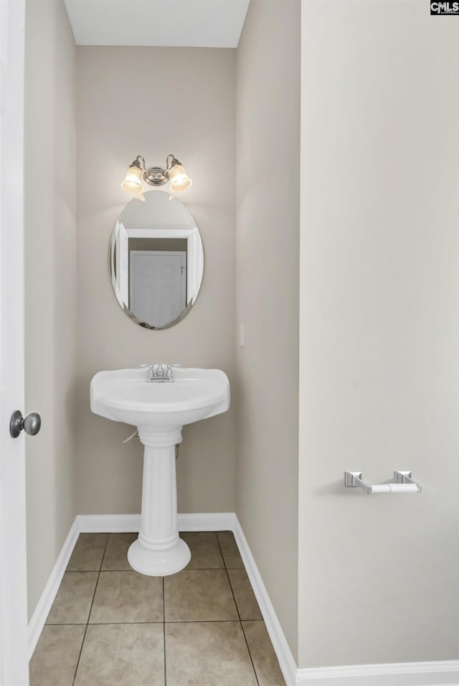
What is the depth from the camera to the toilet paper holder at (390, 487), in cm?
132.0
